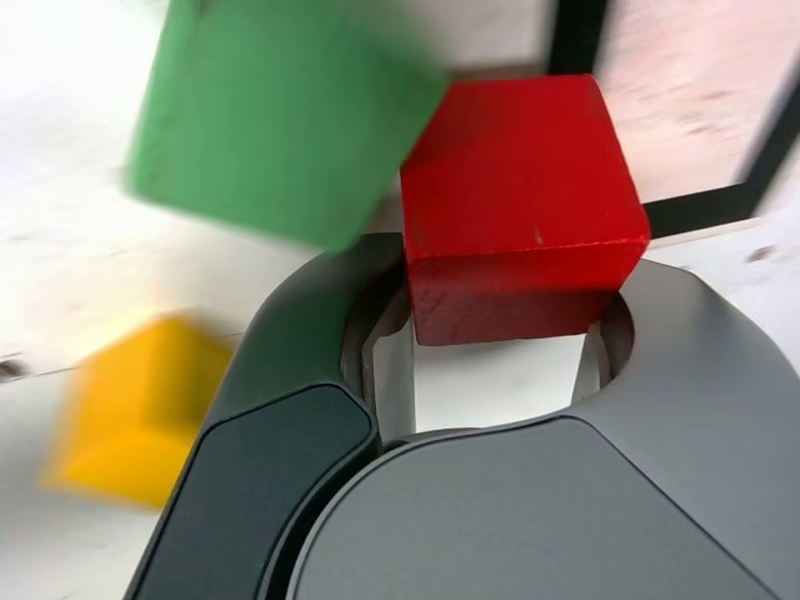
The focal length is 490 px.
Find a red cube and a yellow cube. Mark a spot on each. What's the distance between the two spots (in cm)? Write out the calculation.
Red cube: pixel (518, 208), depth: about 8.2 cm
Yellow cube: pixel (138, 406), depth: about 13.2 cm
Gap in the image plane: about 10.1 cm
Depth gap = 13.2 - 8.2 = 5.0 cm
Distance = sqrt(gap in the image plane^2 + depth gap^2) = sqrt(10.1^2 + 5.0^2) = 11.3 cm
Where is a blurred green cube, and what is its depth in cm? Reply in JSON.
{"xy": [269, 119], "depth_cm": 7.6}
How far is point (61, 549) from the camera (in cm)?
23.9
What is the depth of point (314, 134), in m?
0.08
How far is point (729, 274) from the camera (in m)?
0.21
